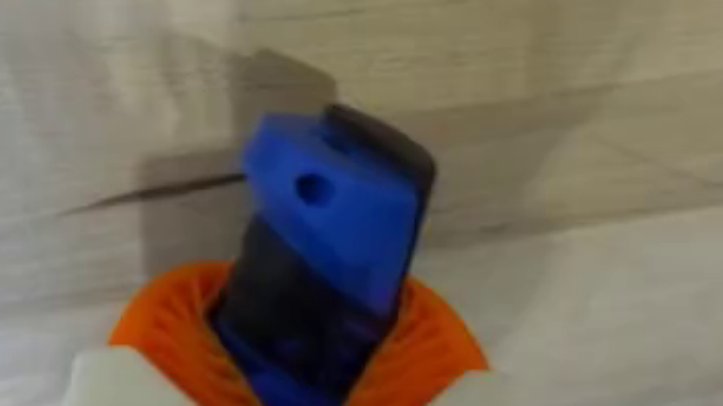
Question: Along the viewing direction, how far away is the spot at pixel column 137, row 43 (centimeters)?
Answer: 18.6

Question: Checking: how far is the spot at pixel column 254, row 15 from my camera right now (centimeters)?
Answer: 19.0

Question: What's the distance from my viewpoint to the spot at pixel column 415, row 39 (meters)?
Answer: 0.204

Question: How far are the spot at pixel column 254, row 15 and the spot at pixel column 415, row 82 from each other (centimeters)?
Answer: 4.8

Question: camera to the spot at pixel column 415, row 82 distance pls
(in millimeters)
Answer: 210

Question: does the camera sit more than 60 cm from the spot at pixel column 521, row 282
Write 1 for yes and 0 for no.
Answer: 0

